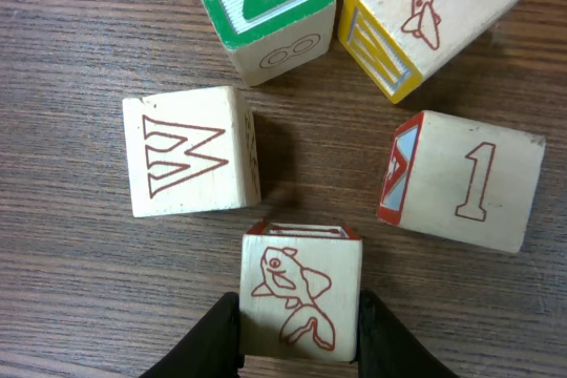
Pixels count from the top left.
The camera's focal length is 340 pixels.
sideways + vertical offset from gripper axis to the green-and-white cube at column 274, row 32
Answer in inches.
Shift 0.2 inches left and 2.8 inches up.

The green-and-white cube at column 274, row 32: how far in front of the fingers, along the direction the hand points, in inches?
Around 0.8 inches to go.

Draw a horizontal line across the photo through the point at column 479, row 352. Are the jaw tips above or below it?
The jaw tips appear above the point at column 479, row 352 in the photo.

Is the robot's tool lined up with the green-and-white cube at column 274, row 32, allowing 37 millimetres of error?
no

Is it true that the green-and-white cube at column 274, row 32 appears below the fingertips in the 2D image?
No.

